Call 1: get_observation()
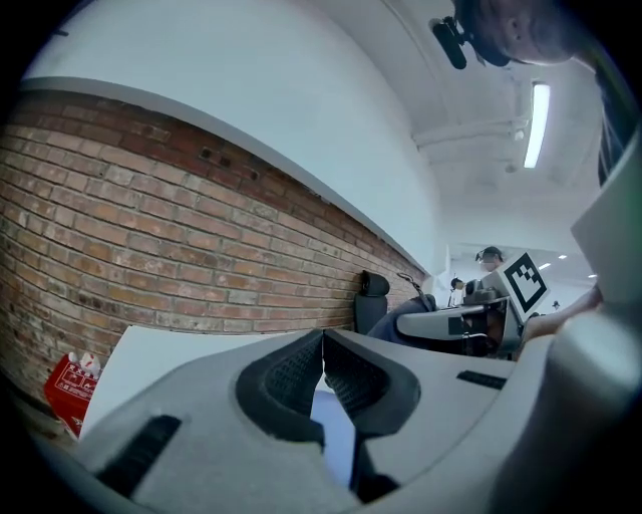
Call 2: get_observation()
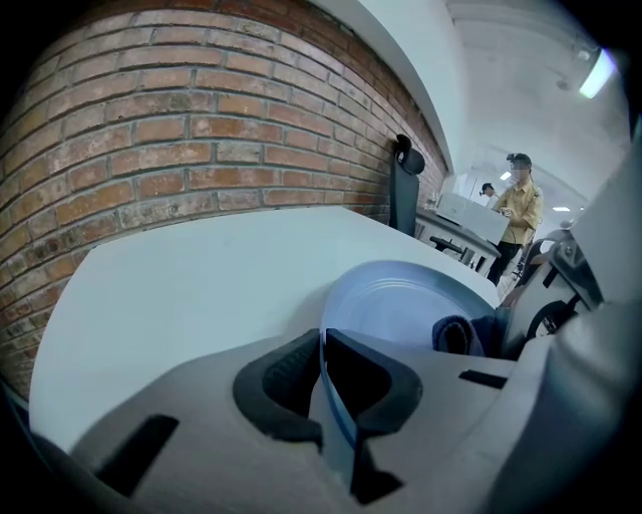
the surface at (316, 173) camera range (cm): 48.1
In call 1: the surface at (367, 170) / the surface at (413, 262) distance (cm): 139.7
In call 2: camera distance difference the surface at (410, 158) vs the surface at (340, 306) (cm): 49.3
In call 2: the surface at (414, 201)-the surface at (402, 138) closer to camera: surface at (402, 138)
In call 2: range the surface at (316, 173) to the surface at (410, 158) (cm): 56.4
